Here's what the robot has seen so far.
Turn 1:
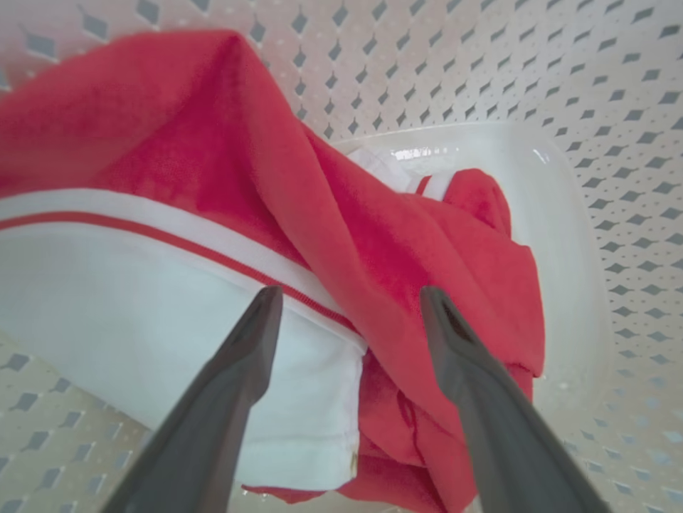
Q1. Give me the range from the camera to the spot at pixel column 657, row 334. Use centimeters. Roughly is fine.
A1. 17 cm

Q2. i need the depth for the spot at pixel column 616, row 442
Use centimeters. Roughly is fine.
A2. 16 cm

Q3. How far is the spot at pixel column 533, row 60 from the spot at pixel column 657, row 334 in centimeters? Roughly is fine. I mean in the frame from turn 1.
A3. 15 cm

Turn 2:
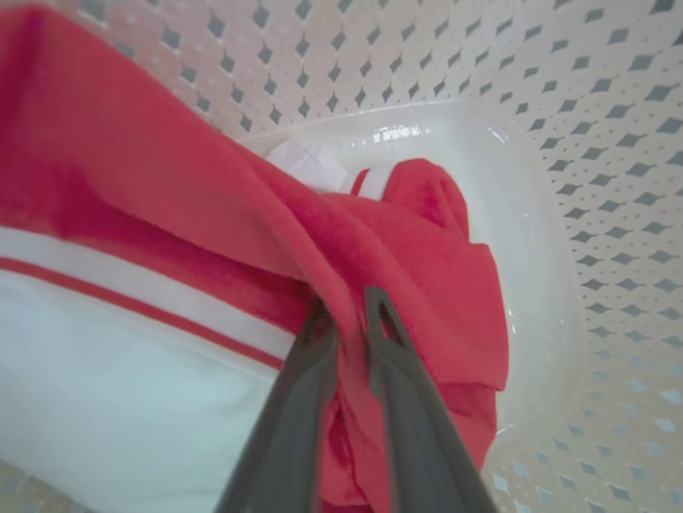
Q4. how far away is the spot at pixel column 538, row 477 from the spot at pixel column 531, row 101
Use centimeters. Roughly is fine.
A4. 18 cm

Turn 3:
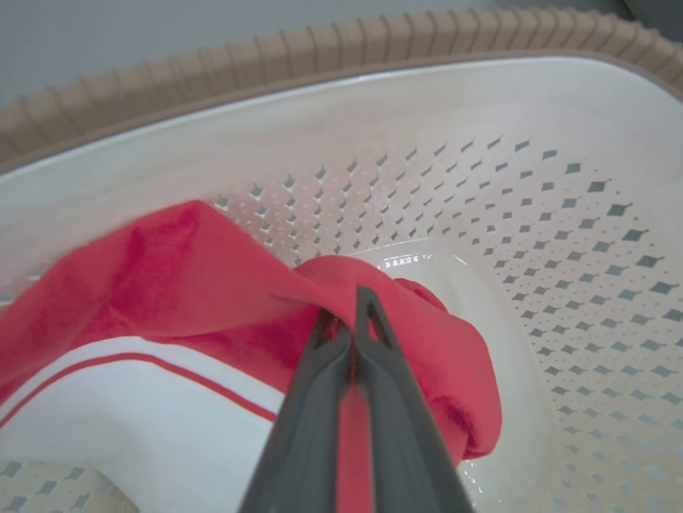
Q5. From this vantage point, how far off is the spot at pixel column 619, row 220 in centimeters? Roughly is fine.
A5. 15 cm

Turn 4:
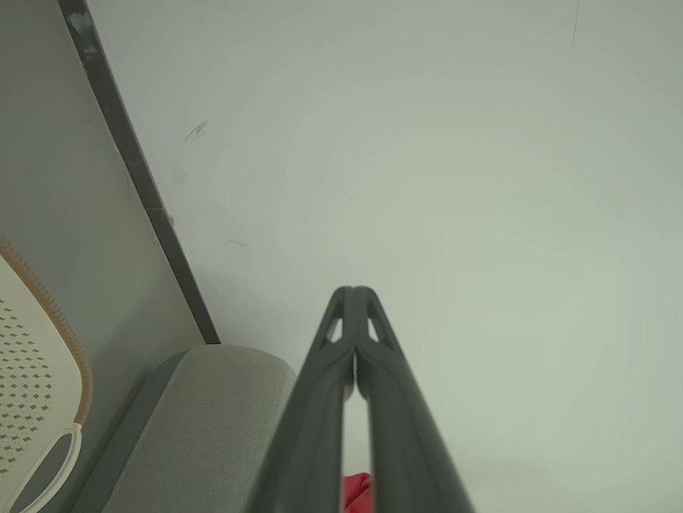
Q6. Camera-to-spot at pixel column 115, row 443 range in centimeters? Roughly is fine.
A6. 63 cm

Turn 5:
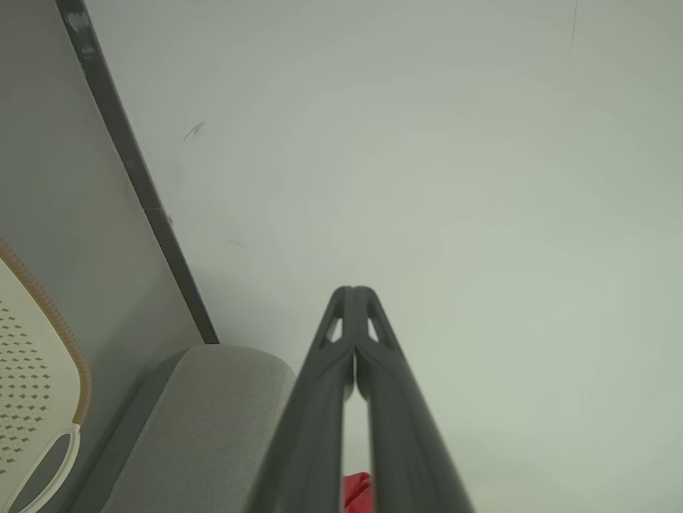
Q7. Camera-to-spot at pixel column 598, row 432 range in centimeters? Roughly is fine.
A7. 120 cm

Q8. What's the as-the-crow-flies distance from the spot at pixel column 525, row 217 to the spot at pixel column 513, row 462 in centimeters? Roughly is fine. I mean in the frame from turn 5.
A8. 113 cm

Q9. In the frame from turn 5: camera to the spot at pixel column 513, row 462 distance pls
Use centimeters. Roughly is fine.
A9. 134 cm

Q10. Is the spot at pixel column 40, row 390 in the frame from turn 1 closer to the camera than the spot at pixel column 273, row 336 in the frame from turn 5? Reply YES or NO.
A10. YES

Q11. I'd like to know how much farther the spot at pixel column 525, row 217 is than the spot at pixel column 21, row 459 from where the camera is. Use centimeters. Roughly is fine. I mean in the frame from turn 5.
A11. 41 cm

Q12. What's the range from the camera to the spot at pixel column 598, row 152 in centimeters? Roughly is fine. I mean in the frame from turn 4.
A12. 71 cm

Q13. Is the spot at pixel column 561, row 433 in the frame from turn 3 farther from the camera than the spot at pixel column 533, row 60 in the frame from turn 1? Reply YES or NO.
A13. YES

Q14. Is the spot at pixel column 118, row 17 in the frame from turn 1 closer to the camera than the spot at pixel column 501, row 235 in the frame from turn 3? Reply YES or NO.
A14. YES

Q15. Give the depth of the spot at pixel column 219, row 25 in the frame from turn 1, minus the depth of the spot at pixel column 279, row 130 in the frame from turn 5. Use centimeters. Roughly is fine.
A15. -62 cm

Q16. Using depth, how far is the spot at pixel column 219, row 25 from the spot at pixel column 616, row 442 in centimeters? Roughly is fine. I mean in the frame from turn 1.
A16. 25 cm

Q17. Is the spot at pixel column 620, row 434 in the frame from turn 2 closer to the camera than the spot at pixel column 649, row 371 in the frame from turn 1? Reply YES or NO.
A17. YES

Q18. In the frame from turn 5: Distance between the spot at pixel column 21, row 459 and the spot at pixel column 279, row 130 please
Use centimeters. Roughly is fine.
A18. 66 cm

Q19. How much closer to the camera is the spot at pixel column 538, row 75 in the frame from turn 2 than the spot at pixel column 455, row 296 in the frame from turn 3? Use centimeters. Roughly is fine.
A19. 10 cm

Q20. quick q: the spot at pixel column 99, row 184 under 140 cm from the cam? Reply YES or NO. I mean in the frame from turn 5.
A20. YES

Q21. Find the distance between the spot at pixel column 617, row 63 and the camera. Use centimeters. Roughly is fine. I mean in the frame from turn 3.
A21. 11 cm

